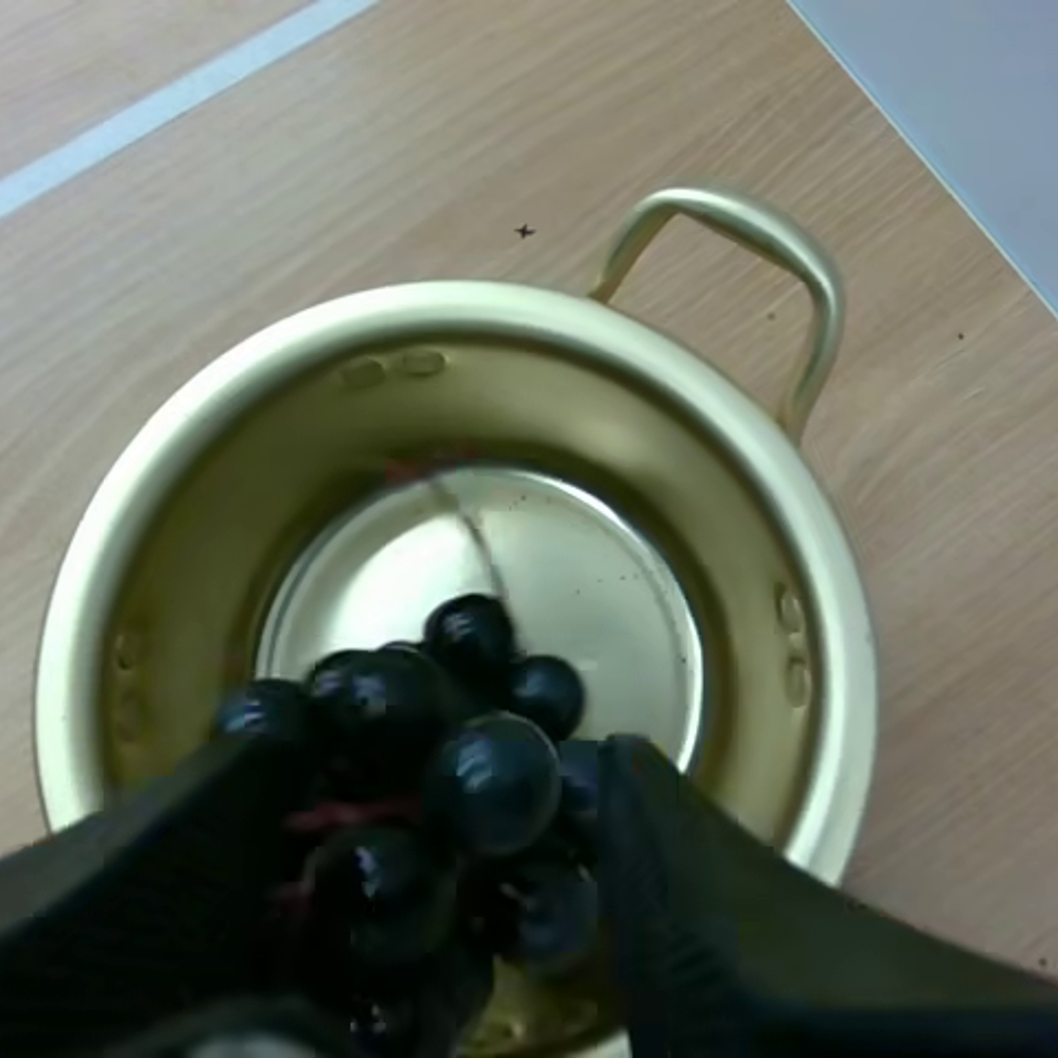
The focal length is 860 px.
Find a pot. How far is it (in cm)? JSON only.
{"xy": [278, 519], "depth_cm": 22.1}
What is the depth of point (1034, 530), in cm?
24.2
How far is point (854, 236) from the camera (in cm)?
26.1
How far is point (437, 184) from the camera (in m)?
0.269
